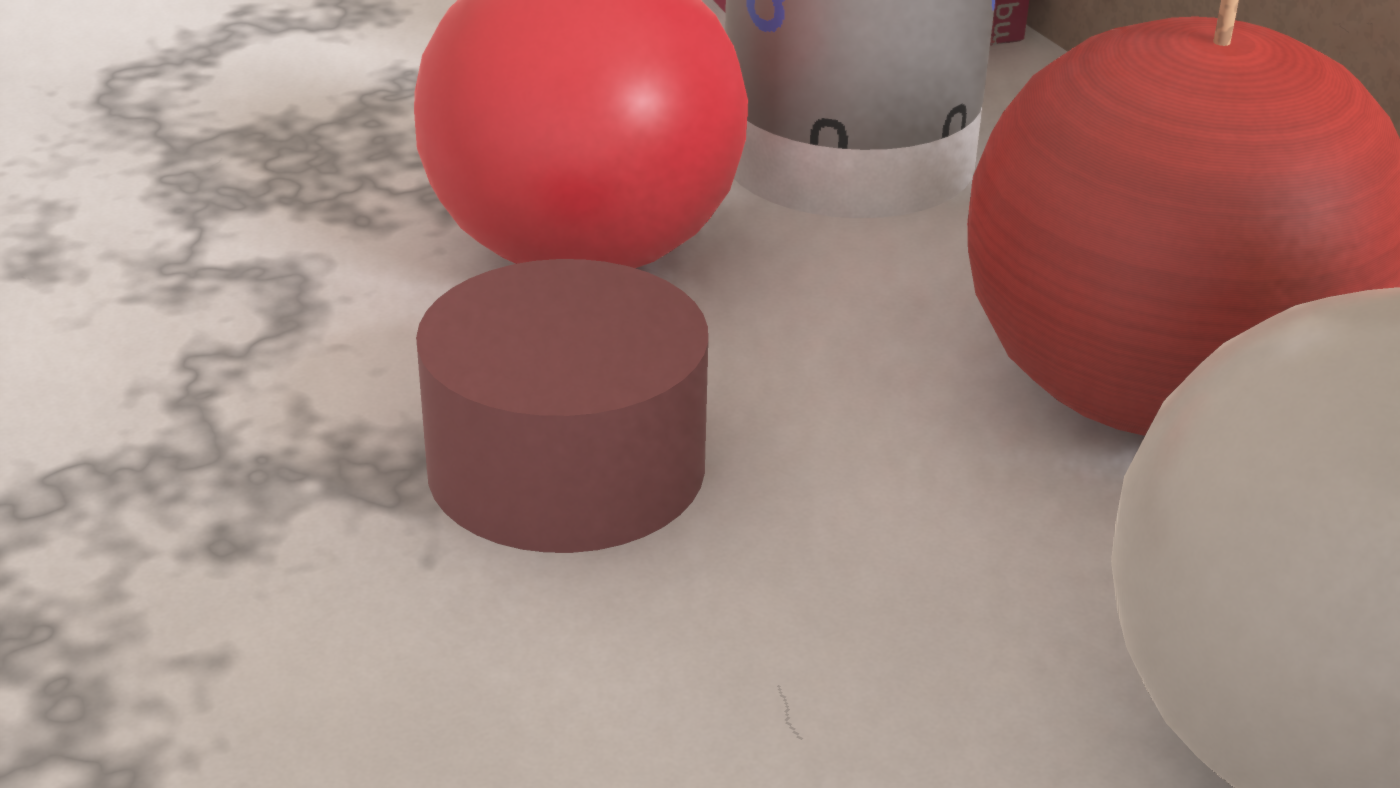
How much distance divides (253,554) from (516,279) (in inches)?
2.32

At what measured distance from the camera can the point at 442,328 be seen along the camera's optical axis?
276 mm

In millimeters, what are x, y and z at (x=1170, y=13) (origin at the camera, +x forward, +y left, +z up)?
(391, -101, 82)

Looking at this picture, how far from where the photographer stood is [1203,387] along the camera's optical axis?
0.704ft

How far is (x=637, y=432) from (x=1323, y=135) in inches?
4.24

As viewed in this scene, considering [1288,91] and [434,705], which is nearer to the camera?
[434,705]

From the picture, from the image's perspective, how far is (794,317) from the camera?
328mm

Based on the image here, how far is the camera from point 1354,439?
0.638ft

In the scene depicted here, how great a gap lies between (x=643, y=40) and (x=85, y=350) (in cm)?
11.0

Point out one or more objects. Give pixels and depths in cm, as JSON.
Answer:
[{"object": "cylinder", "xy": [564, 404], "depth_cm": 26.0}]

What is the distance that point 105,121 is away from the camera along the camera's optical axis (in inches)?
15.24

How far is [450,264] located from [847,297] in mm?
74

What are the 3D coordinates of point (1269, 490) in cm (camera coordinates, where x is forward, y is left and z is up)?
(19.8, -6.2, -1.0)

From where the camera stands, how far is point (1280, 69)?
10.57 inches

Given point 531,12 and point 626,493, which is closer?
point 626,493

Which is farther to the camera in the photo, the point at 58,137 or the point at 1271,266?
the point at 58,137

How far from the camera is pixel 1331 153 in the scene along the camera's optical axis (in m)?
0.261

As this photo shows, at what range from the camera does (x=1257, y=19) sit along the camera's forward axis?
367mm
